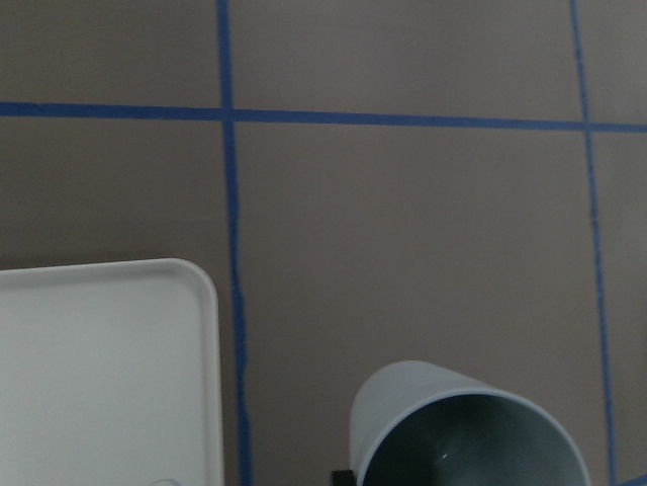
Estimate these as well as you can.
camera-to-point (604,135) distance - 51.7 cm
more distant: point (115,409) or point (483,132) - point (483,132)
Euclidean point (604,135)–point (402,258) - 29.0 cm
camera depth of point (213,162) - 36.7 cm
estimated 3D distance, point (513,218) to point (213,162) - 29.2 cm
d(point (115,409), point (568,369)) - 42.2 cm
